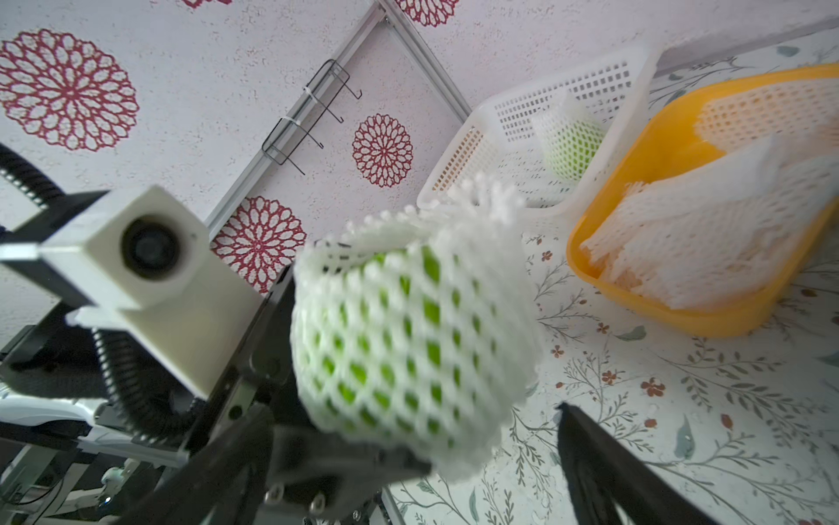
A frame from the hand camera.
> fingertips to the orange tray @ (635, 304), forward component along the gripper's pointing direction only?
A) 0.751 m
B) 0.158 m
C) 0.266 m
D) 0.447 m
B
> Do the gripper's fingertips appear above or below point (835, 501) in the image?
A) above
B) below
A
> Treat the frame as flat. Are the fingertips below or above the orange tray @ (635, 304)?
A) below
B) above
A
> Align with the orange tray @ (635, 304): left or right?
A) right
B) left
A
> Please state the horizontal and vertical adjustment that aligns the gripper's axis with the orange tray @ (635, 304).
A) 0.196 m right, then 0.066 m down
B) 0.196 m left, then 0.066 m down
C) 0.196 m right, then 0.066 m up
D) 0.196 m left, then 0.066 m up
A
